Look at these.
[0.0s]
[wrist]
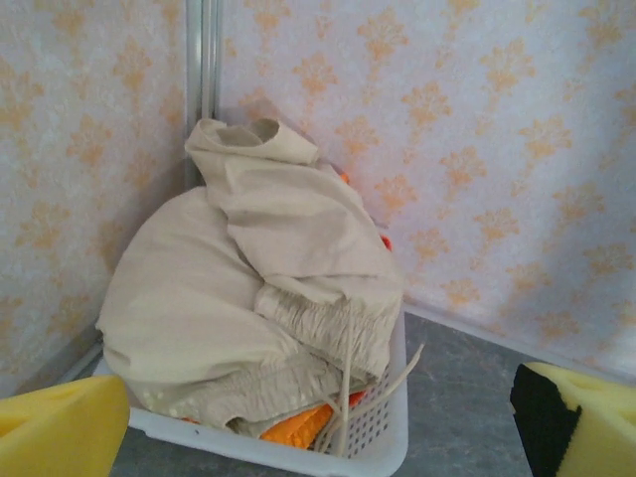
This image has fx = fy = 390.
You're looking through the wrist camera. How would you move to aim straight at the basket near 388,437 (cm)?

To center the basket near 388,437 on the tool axis, the gripper moves 5.9 centimeters right and 21.9 centimeters down.

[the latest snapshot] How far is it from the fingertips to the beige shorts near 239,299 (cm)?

Distance from the fingertips to the beige shorts near 239,299: 29.7 centimeters.

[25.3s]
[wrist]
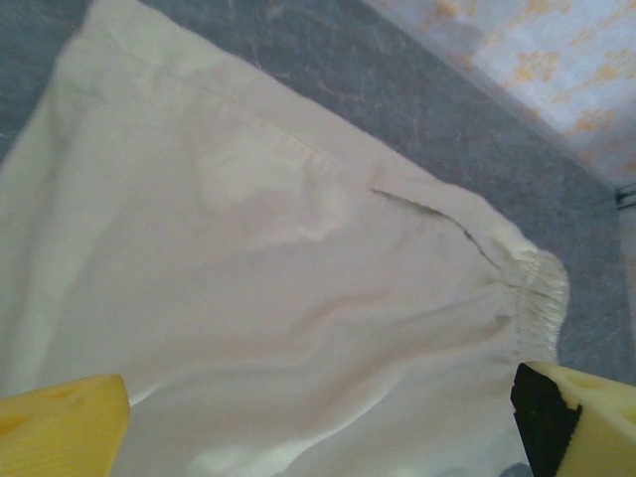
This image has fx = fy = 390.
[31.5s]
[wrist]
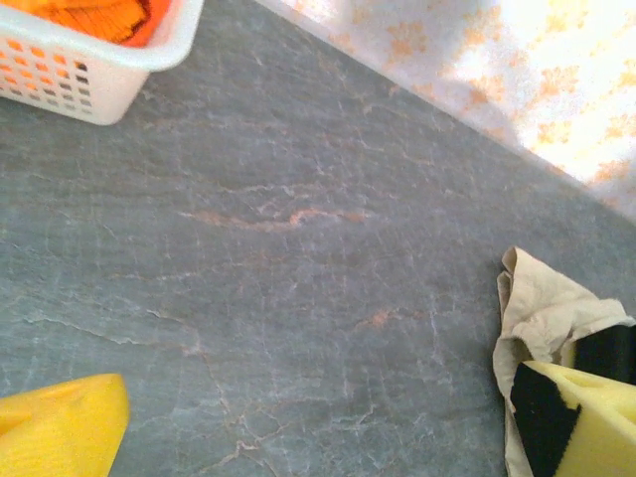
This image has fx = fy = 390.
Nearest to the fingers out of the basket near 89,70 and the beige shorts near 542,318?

Measured against the basket near 89,70 and the beige shorts near 542,318, the gripper tips sit closer to the basket.

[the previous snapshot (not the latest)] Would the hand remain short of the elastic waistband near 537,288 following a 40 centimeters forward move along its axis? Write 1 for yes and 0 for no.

0

